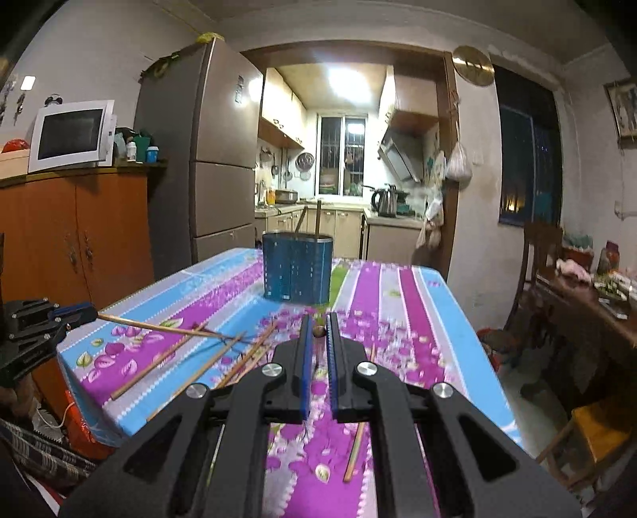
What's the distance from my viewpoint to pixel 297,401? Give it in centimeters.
Approximately 6.6cm.

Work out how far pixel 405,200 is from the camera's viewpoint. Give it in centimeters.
Approximately 252.0cm.

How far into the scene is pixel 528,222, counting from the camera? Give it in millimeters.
Approximately 1326mm.

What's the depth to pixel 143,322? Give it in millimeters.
Approximately 379mm.

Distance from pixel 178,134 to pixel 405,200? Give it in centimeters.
Approximately 229.4cm.

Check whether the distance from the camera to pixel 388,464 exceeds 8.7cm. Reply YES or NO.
NO.

